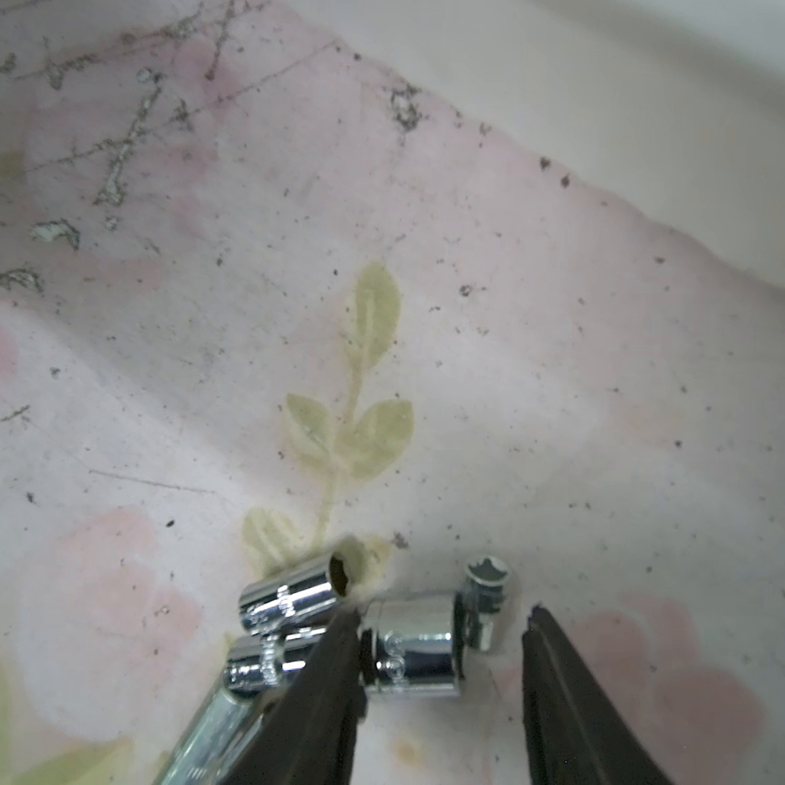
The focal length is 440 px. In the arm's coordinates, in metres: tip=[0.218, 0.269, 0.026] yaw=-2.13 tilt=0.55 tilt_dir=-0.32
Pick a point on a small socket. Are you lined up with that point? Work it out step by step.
Small socket: at (485, 597)
Where the gripper would land: (439, 632)
Offset right in the image ~ 0.010 m
Offset up in the image ~ 0.004 m
Image right, in the arm's axes = (cos(yaw), sin(yaw)) = (cos(-2.13), sin(-2.13)) = (-0.531, -0.848)
Image up, in the arm's axes = (-sin(yaw), cos(yaw)) = (0.848, -0.531)
Move = offset right * image right + offset up * image up = 0.010 * (-0.531, -0.848) + 0.004 * (0.848, -0.531) = (-0.002, -0.011) m
Goal = tip + move = (0.218, 0.269) + (-0.002, -0.011) = (0.216, 0.258) m
Distance to move = sqrt((-0.002)**2 + (-0.011)**2) = 0.011 m
Lined up (within 0.02 m)? 0.011 < 0.02, so yes
